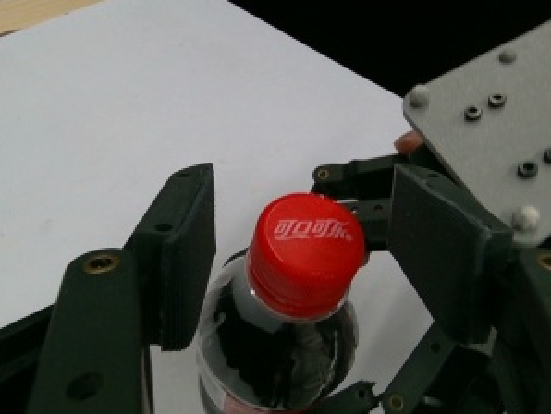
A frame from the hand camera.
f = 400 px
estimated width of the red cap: 28 millimeters.
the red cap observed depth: 102 millimeters.
